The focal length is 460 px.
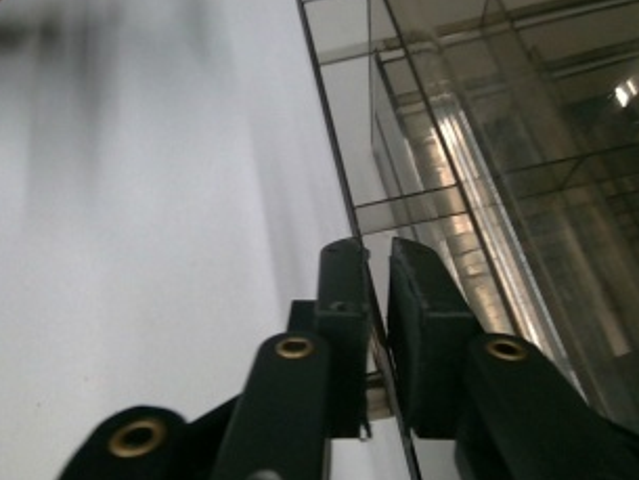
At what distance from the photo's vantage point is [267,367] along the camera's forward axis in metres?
0.063

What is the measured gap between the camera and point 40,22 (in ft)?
1.075

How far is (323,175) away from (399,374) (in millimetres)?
169

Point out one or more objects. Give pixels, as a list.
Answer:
- smoked drawer box (619, 147)

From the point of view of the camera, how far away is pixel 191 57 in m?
0.292

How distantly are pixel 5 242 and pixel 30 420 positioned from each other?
0.100m

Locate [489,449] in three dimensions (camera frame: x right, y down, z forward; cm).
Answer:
(2.3, 2.8, 6.0)

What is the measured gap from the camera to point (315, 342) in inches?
2.68

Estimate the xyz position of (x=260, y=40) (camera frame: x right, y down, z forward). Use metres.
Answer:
(-0.037, -0.127, 0.290)

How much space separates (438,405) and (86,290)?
20.7 centimetres

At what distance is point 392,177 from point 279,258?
2.81 inches

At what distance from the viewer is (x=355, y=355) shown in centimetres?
7.3

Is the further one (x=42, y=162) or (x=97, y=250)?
(x=42, y=162)

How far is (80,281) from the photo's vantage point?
233 mm

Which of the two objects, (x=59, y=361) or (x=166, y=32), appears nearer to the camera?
(x=59, y=361)

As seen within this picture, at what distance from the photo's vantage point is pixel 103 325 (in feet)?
0.722

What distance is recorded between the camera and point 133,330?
0.217m

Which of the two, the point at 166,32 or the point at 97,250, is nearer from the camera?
the point at 97,250
